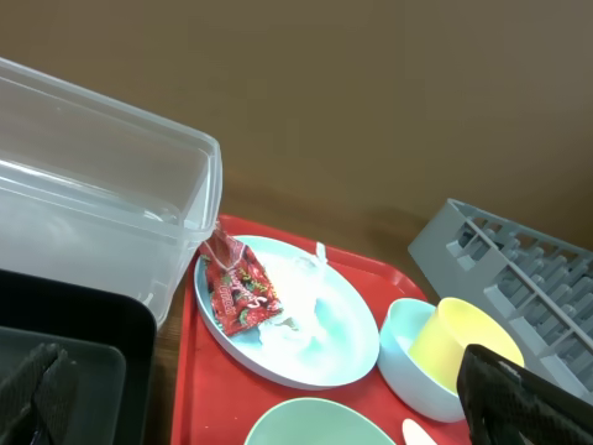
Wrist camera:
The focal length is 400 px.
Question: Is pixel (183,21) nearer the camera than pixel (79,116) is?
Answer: No

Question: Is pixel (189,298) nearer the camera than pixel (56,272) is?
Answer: No

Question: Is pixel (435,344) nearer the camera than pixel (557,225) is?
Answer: Yes

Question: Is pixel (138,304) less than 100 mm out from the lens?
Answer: No

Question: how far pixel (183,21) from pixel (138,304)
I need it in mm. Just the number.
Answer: 402

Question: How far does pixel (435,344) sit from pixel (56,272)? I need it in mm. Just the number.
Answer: 291

